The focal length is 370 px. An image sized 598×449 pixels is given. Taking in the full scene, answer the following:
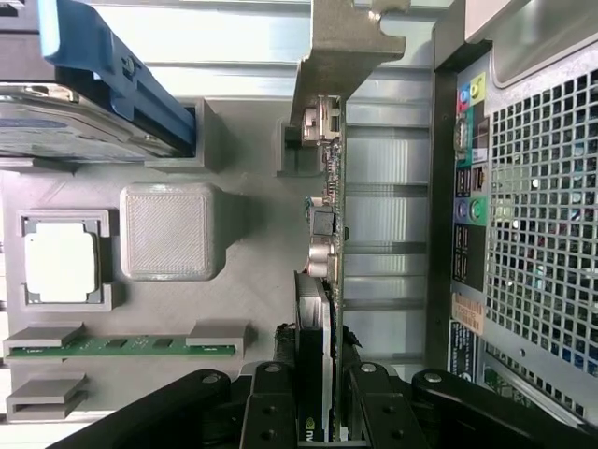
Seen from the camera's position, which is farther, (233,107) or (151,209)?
(233,107)

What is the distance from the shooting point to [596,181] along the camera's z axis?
0.131 m

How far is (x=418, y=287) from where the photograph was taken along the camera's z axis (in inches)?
10.18

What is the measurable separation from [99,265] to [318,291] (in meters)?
0.165

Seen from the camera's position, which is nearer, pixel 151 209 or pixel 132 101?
pixel 151 209

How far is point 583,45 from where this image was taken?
0.135 m

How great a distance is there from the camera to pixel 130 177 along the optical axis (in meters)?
0.238

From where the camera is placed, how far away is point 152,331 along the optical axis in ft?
0.812

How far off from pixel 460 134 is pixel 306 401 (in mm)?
182

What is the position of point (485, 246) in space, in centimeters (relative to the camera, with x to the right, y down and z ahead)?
(10.4, 1.0, 20.4)

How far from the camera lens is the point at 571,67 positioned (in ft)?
0.466

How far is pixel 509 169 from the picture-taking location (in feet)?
0.600

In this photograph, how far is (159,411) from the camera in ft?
0.279

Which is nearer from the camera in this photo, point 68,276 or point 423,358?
point 68,276

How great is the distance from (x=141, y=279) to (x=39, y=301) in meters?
0.173

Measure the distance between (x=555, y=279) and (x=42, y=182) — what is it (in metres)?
0.290

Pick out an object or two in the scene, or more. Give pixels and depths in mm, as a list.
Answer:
- holder [218, 333]: 235 mm
- gpu [327, 215]: 136 mm

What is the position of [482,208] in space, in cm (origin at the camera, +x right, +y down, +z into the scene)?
(10.3, -1.2, 20.5)
